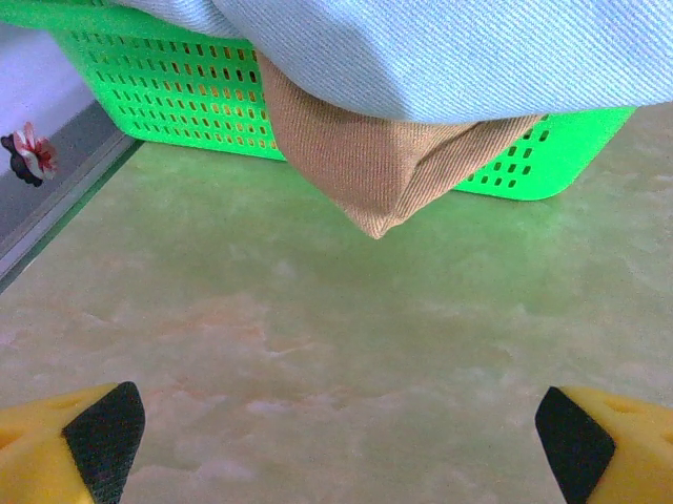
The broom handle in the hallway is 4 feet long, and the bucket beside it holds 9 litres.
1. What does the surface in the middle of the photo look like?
Greenish, marbled, stone-like
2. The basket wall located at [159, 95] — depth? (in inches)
9.2 inches
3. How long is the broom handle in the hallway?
4 feet
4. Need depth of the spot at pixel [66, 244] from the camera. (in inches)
8.9 inches
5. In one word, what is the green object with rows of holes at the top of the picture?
Basket
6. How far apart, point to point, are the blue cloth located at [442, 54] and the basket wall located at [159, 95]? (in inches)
7.1 inches
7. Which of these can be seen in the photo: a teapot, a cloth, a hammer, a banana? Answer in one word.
Cloth
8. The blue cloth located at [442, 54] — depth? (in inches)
4.6 inches
